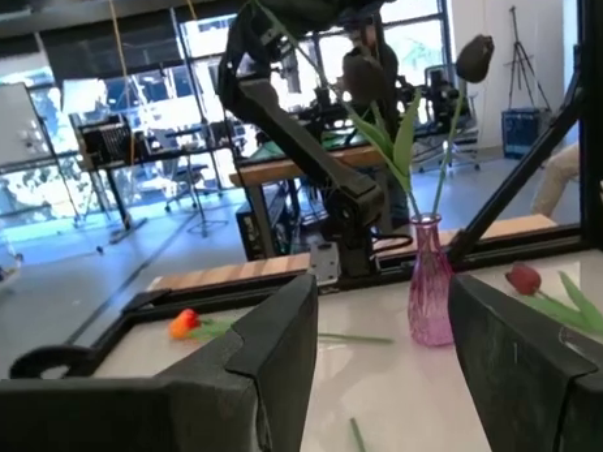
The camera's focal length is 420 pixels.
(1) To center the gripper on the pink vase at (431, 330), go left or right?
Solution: For the pink vase at (431, 330), it's right.
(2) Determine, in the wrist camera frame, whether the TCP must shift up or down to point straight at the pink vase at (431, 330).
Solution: Head down to aim at the pink vase at (431, 330).
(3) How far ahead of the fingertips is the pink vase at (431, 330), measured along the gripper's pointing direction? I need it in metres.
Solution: Around 0.308 meters forward.
